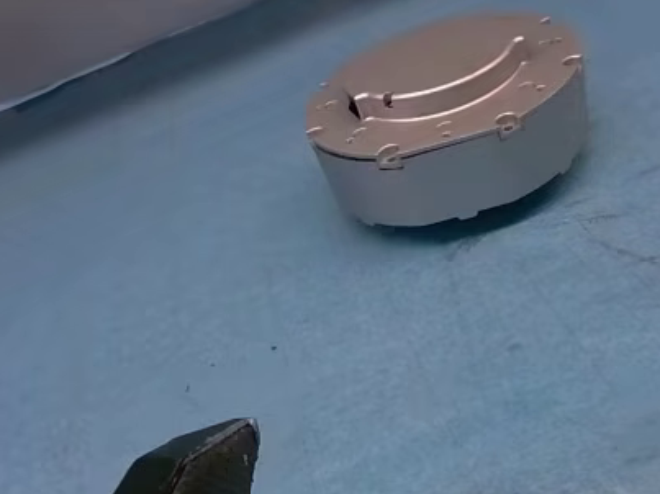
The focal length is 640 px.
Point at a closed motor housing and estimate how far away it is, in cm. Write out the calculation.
Location: (449, 115)
Edge pixels: (321, 164), (583, 73)
Size in pixels = √((583 - 321)² + (164 - 73)²) = 277 px
True size ≈ 9.2 cm
Depth = focal length × true size / size in pixels = 640 × 9.2 / 277 = 21.3 cm
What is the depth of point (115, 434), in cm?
19.5
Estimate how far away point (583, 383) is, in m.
0.16
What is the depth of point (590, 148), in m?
0.24
